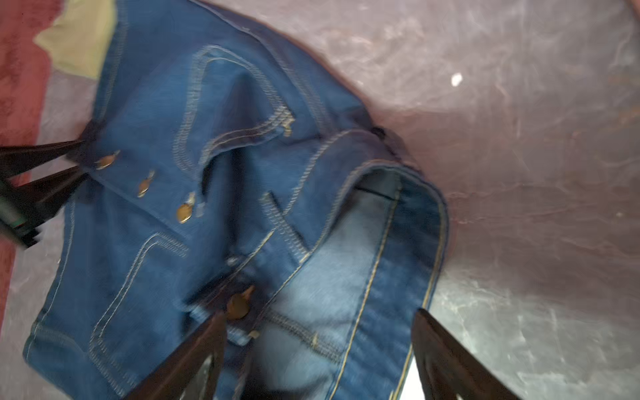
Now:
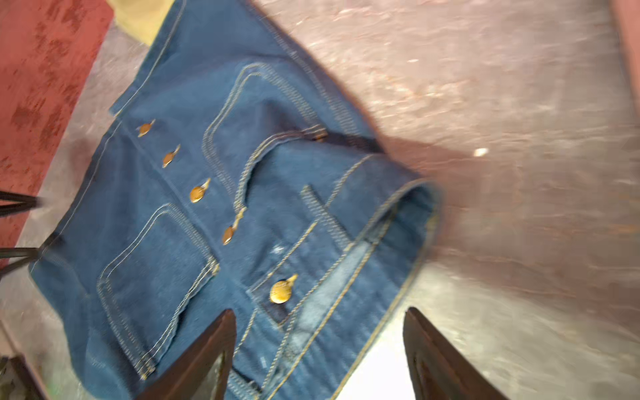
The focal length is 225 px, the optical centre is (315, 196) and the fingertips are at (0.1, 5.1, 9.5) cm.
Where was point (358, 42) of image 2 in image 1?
[303, 6]
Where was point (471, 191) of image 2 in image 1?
[456, 125]
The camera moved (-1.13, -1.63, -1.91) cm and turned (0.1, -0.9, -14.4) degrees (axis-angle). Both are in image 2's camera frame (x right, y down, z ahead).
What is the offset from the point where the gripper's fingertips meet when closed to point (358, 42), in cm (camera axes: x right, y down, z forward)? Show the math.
Same point in image 1: (303, 6)
Lens distortion: small
Corrected for the turn = (303, 6) rotated by (-0.1, 0.9, 14.4) degrees = (354, 10)
Shift in y = 10 − 42 = -32 px
Pixels from centre = 10 − 196 = -186 px
Depth = (focal length × move down − pixels from centre × move ahead) / shift = (225 × (-1.63) − (-186) × (-1.91)) / (-32) = (-366.75 − 355.26) / (-32) = -722.01 / (-32) = 22.6 cm
Right of the camera ≈ 4.3 cm
Down from the camera ≈ -14.4 cm
Offset = (right, down, depth) − fingertips = (4.3, -14.4, 22.6) − (0.1, 5.1, 9.5) = (4.2, -19.5, 13.1) cm
Between the fingers? no
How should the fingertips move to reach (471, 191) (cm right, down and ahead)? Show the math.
Same point in image 1: (456, 125)
Lens distortion: small, but non-square pixels can throw off triangulation
Estimated depth ≈ 17.3 cm
Right of the camera = (x − centre x) × depth / focal length = (471 − 315) × 17.3 / 225 = 12.0 cm
Down from the camera = (y − centre y) × depth / focal length = (191 − 196) × 17.3 / 225 = -0.4 cm
Offset = (right, down, depth) − fingertips = (12.0, -0.4, 17.3) − (0.1, 5.1, 9.5) = (11.9, -5.5, 7.8) cm
Between the fingers? no
